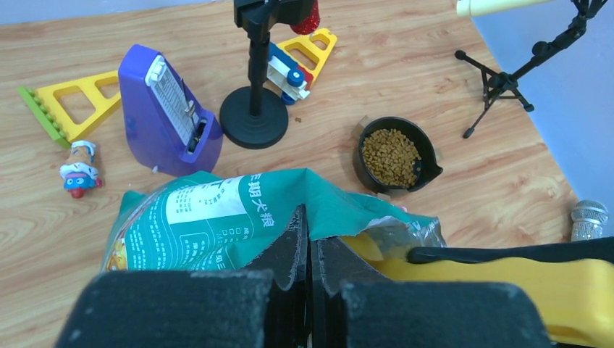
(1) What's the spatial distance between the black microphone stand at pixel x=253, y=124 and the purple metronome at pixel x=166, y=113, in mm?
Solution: Best guess: 167 millimeters.
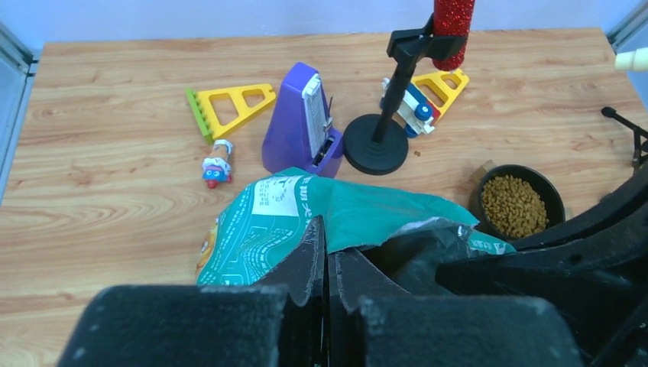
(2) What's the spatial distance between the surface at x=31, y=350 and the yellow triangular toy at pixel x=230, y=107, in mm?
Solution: Best guess: 422 millimeters.
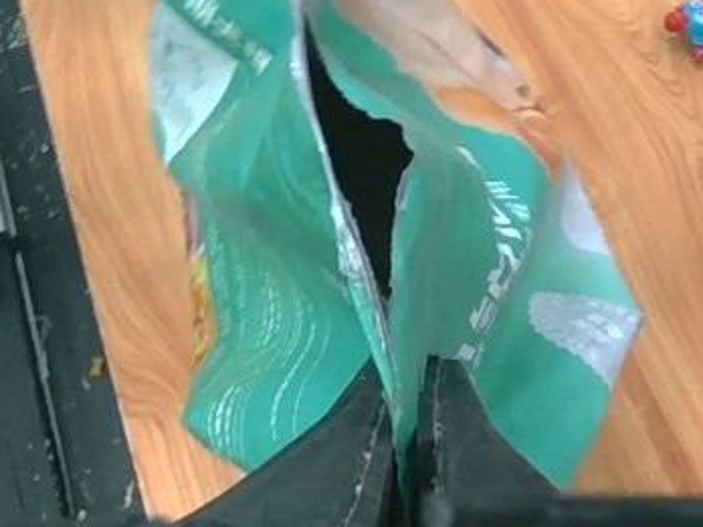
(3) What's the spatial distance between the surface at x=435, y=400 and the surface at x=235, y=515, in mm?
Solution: Best guess: 41 millimeters.
